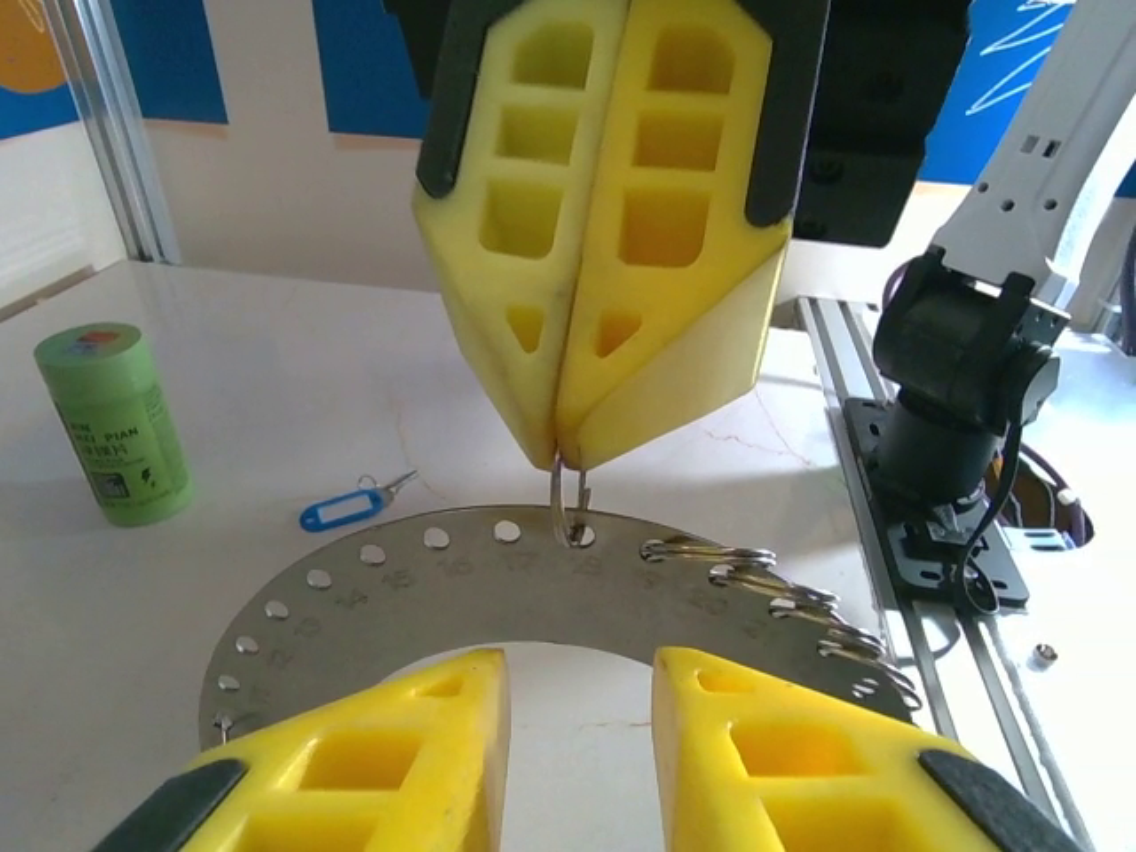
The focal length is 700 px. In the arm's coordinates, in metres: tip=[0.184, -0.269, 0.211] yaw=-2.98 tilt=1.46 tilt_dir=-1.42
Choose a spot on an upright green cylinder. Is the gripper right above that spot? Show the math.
Upright green cylinder: pixel (112, 425)
Going straight down, the gripper lands: below the picture
Offset right in the picture ~ -0.239 m
Offset up in the picture ~ 0.247 m
Picture right, in the arm's axes = (cos(yaw), sin(yaw)) = (cos(-2.98), sin(-2.98)) = (-0.987, -0.161)
Picture up, in the arm's axes = (-sin(yaw), cos(yaw)) = (0.161, -0.987)
Move = offset right * picture right + offset up * picture up = -0.239 * (-0.987, -0.161) + 0.247 * (0.161, -0.987) = (0.276, -0.205) m
New position = tip + move = (0.184, -0.269) + (0.276, -0.205) = (0.460, -0.474) m
Distance to move = sqrt(0.276**2 + (-0.205)**2) = 0.344 m
Lined up (within 0.02 m)? 0.344 >= 0.02, so no
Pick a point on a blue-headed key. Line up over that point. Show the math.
Blue-headed key: pixel (357, 508)
Going straight down, the gripper lands: below the picture
Offset right in the picture ~ -0.126 m
Offset up in the picture ~ 0.266 m
Picture right, in the arm's axes = (cos(yaw), sin(yaw)) = (cos(-2.98), sin(-2.98)) = (-0.987, -0.161)
Picture up, in the arm's axes = (-sin(yaw), cos(yaw)) = (0.161, -0.987)
Move = offset right * picture right + offset up * picture up = -0.126 * (-0.987, -0.161) + 0.266 * (0.161, -0.987) = (0.167, -0.242) m
New position = tip + move = (0.184, -0.269) + (0.167, -0.242) = (0.351, -0.511) m
Distance to move = sqrt(0.167**2 + (-0.242)**2) = 0.294 m
Already lined up (within 0.02 m)? 0.294 >= 0.02, so no
